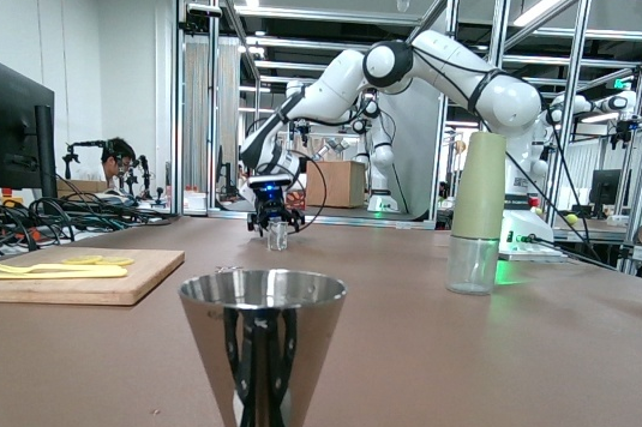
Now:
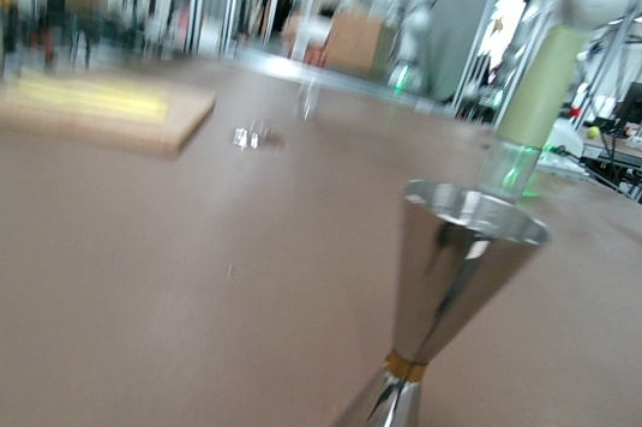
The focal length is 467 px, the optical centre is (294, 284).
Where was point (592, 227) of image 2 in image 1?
[574, 303]
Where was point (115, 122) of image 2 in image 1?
[73, 283]
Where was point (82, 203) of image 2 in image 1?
[15, 363]
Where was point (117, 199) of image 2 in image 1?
[55, 354]
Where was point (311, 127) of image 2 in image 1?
[281, 259]
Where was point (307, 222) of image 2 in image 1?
hidden
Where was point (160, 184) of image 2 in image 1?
[107, 333]
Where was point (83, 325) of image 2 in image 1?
out of view
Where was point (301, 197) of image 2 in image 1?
hidden
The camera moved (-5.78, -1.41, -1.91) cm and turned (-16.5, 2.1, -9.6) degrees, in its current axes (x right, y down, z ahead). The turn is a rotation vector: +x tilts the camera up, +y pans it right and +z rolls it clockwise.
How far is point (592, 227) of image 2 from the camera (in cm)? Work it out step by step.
In image 1: (574, 303)
Lens distortion: small
Without the rotation = (574, 303) rotated by (16.5, -2.1, 9.6) degrees = (560, 214)
Disparity in x = 560 - 592 = -32 px
Pixels from centre = 560 - 294 = 266 px
Depth = (focal length · move right - pixels from centre · move ahead) / disparity = (467 · (-5.78) - 266 · (-1.91)) / (-32) = (-2699.26 - (-508.06)) / (-32) = -2191.2 / (-32) = 68.5 cm
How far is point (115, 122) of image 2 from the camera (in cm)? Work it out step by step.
In image 1: (73, 283)
Lens distortion: small
Without the rotation = (73, 283) rotated by (16.5, -2.1, 9.6) degrees = (54, 102)
Disparity in x = 54 - 115 = -61 px
Pixels from centre = 54 - 294 = -240 px
Depth = (focal length · move right - pixels from centre · move ahead) / disparity = (467 · (-5.78) - (-240) · (-1.91)) / (-61) = (-2699.26 - 458.4) / (-61) = -3157.66 / (-61) = 51.8 cm
